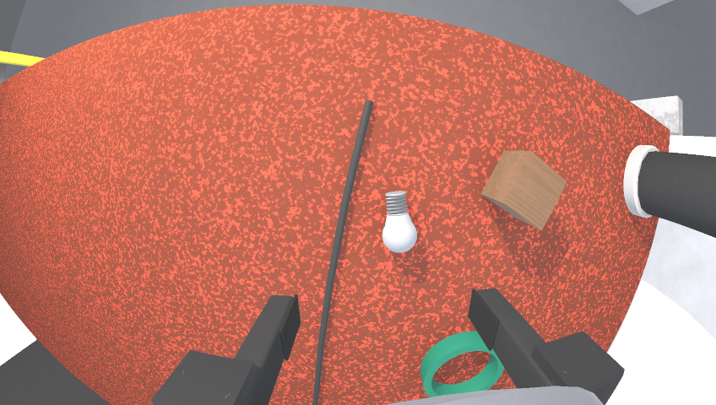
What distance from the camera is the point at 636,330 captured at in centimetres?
25.2

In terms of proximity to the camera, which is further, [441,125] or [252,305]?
[252,305]

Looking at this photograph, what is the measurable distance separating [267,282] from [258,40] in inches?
9.00

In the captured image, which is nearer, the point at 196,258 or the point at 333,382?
the point at 196,258

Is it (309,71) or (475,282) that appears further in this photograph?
(475,282)

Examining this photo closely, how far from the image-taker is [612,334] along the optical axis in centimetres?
25.5

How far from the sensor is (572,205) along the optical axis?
0.741ft

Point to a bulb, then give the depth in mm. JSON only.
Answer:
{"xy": [398, 224], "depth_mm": 210}

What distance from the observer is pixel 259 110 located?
222mm

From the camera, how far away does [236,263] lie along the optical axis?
24.9 cm

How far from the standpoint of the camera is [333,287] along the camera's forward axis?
0.815 ft

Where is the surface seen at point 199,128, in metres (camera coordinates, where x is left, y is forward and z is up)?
(0.151, 0.226, 0.070)

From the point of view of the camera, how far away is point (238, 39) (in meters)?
0.210

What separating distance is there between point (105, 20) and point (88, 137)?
5.966 ft

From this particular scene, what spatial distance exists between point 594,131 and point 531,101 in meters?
0.092

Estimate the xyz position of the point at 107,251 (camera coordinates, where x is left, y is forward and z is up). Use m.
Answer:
(0.336, 0.258, -0.066)

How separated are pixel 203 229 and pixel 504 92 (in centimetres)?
31.3

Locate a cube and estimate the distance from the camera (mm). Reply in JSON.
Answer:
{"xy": [524, 187], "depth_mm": 181}

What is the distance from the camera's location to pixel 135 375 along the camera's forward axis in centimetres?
30.2
